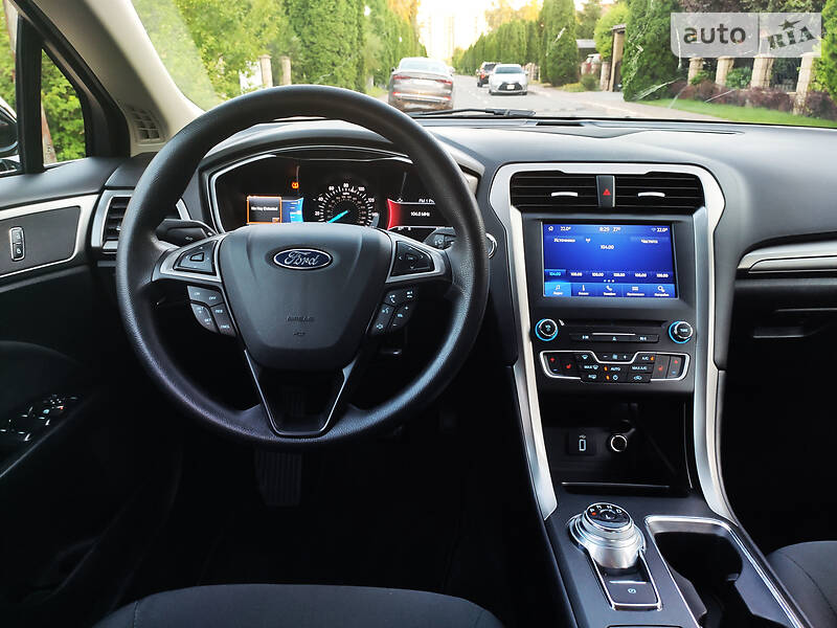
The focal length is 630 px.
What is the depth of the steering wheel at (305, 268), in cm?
65.0
